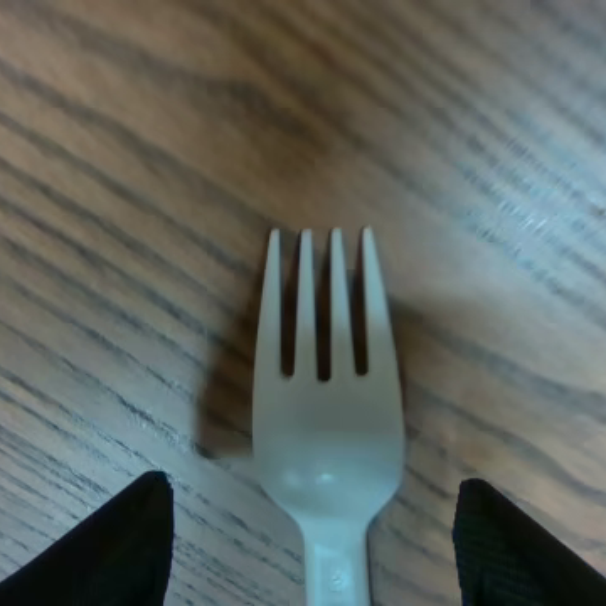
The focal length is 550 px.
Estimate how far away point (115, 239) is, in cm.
9.7
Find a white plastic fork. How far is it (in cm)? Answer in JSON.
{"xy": [327, 423], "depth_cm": 9.8}
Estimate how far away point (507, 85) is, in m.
0.09
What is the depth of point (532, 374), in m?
0.10
